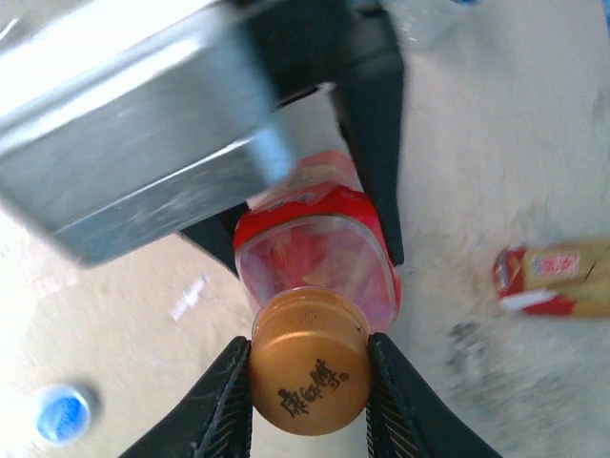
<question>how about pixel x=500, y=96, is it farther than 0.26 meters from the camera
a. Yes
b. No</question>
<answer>a</answer>
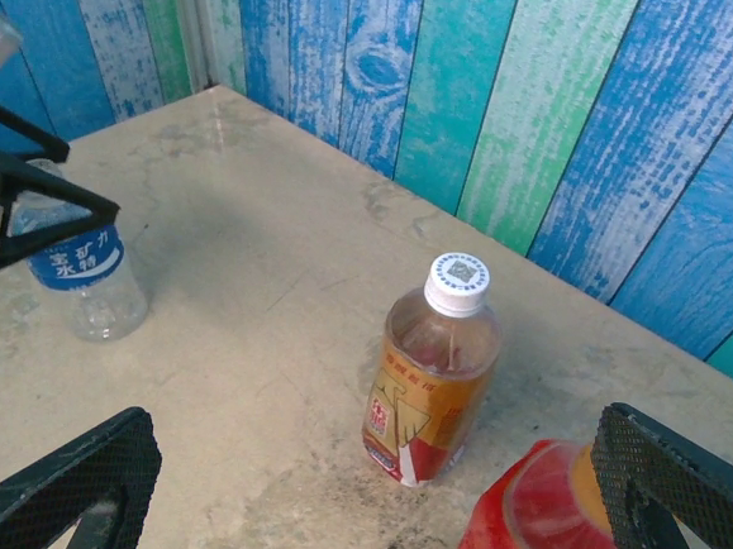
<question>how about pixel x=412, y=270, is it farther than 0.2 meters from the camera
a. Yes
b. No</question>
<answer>a</answer>
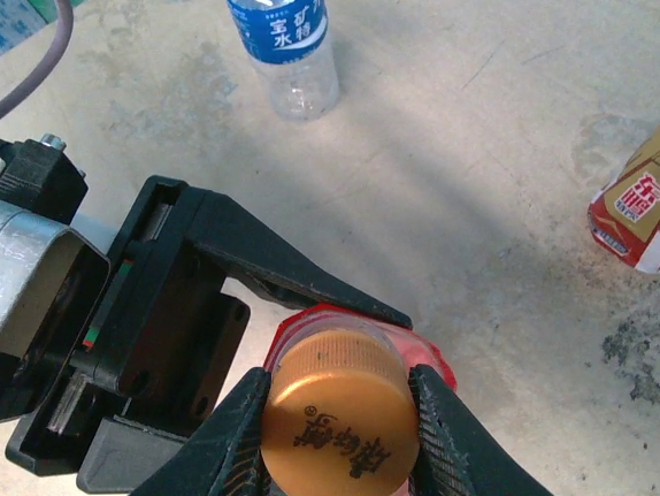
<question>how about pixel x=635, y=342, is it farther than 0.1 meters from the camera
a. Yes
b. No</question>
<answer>a</answer>
